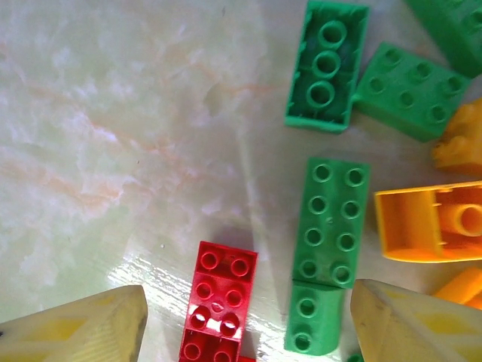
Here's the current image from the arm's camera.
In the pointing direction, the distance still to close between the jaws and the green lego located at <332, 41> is 10.2 centimetres.
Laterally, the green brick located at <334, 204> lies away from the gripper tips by 4.4 centimetres to the right.
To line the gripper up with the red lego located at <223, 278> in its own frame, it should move 1.2 centimetres to the left and 3.8 centimetres down.
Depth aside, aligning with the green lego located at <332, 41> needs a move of 4.6 centimetres to the right and 7.5 centimetres up.
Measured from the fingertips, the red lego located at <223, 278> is 6.3 centimetres away.
